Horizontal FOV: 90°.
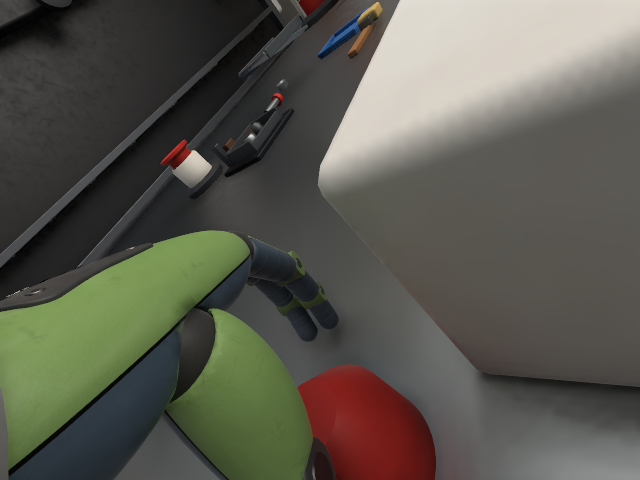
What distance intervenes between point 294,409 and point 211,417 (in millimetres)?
23

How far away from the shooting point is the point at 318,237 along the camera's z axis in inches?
12.68

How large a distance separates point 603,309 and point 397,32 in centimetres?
11.3

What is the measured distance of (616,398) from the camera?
0.117m

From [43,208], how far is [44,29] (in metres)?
0.752

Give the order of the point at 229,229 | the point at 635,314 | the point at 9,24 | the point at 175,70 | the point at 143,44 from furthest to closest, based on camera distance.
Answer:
1. the point at 175,70
2. the point at 143,44
3. the point at 9,24
4. the point at 229,229
5. the point at 635,314

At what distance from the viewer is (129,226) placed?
47.93 inches

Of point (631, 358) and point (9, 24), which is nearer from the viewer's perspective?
point (631, 358)

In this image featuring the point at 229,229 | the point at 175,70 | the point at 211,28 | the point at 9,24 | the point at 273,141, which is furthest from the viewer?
the point at 211,28

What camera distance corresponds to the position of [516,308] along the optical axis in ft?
0.318

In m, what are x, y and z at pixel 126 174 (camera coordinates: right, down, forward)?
(-0.887, -0.300, 1.463)

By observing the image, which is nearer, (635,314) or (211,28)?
(635,314)

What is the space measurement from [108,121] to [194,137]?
378mm

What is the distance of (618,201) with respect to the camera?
0.198 feet

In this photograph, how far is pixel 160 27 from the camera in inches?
65.81

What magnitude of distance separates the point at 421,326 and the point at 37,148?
64.12 inches

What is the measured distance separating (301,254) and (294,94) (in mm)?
713

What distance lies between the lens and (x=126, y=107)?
1.501 metres

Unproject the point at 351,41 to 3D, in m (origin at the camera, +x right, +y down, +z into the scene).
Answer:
(0.085, -0.536, 0.861)

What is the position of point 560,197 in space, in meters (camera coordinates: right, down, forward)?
(0.048, -0.008, 0.063)

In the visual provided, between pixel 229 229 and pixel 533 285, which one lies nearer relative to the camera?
pixel 533 285

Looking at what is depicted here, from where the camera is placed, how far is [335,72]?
29.36 inches

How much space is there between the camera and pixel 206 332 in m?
0.076
